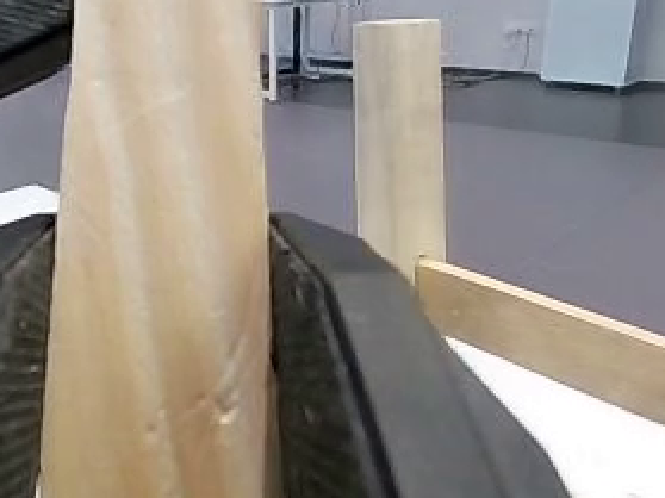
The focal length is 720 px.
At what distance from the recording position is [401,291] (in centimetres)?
7.8

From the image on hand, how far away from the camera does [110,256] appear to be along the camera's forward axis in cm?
8.3

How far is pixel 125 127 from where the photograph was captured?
3.35 inches

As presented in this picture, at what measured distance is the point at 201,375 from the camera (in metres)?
0.083

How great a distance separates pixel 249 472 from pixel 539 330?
20.6 cm

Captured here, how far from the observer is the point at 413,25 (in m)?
0.279

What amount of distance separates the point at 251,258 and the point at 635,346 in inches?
7.88

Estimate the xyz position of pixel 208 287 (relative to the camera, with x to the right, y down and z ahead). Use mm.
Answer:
(-14, 5, 85)

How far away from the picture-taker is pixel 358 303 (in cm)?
7.4

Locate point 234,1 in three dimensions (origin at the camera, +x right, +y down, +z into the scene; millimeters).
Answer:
(-12, -32, 91)

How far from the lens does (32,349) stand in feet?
0.251

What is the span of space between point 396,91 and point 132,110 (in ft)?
0.695

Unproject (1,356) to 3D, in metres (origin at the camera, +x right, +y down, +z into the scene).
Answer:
(-0.031, 0.010, 0.065)

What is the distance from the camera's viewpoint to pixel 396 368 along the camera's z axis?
6.8 cm

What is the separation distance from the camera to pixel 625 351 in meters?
0.259

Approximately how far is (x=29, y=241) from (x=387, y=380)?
43 millimetres
